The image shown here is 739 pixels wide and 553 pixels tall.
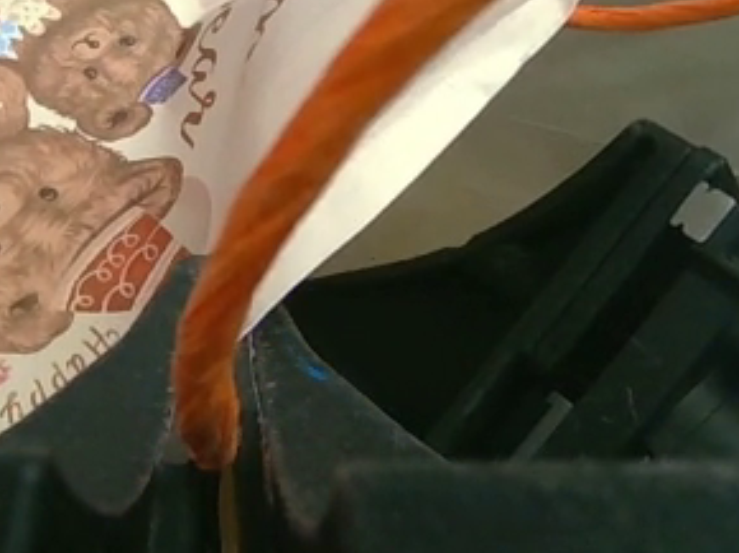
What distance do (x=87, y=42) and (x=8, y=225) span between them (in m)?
0.05

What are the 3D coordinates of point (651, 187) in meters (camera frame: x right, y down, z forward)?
(0.049, -0.016, 0.183)

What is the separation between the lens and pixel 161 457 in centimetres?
7.8

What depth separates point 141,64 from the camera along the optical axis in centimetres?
21.4

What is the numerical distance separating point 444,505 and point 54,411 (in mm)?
62

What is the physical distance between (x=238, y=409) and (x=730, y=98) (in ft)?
0.51

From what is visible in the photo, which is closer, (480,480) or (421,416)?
(480,480)

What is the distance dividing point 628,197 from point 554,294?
0.02 metres

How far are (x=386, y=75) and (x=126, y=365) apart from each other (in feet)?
0.15

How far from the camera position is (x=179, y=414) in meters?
0.09

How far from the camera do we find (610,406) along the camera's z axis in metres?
0.18

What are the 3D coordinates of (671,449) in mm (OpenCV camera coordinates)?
(50, 29, 181)

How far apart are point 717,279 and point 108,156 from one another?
11.8cm

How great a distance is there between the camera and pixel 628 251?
0.18 metres

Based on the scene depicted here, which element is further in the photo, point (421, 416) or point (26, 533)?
point (421, 416)

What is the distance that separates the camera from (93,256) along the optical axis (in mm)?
195

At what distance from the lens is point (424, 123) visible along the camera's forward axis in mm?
130

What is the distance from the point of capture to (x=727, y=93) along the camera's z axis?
8.41 inches

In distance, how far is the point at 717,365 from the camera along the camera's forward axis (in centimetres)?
18.5

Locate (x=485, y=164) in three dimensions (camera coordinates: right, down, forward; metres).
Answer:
(0.026, -0.026, 0.237)
